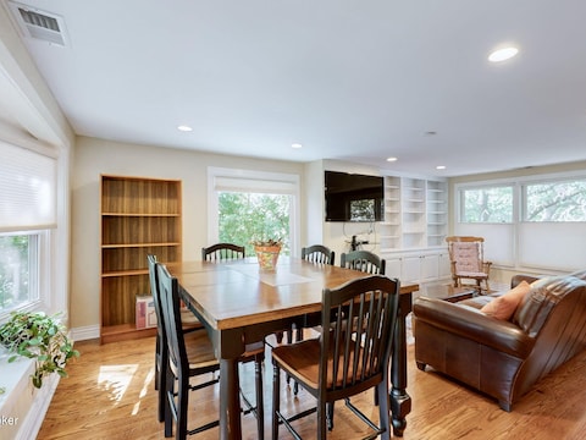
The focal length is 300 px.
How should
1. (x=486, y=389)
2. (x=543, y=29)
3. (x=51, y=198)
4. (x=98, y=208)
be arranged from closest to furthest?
(x=543, y=29)
(x=486, y=389)
(x=51, y=198)
(x=98, y=208)

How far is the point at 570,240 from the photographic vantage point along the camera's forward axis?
16.6 ft

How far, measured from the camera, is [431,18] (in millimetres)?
1424

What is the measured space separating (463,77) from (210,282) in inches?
84.4

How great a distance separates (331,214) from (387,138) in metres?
1.58

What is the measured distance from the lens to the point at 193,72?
1945mm

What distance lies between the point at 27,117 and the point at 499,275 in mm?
7269

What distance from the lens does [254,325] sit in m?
1.33

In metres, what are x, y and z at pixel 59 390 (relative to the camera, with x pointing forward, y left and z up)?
(2.31, 1.79, -1.31)

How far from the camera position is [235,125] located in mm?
2992

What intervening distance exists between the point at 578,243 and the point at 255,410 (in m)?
5.90

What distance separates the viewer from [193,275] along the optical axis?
2241 mm

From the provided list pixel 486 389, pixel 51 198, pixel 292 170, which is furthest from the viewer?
pixel 292 170

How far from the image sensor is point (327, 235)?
4.78 metres

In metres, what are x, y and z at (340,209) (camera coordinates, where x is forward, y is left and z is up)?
(4.85, -0.76, 0.17)

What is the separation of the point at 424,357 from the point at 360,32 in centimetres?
253

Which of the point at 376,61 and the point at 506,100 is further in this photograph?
the point at 506,100

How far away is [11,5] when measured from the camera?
133 centimetres

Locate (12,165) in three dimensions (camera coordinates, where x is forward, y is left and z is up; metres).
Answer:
(2.07, 1.93, 0.37)

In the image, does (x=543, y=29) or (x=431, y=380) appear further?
(x=431, y=380)

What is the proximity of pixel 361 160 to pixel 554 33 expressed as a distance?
336cm

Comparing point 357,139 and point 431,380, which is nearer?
point 431,380

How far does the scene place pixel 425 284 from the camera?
6.12m
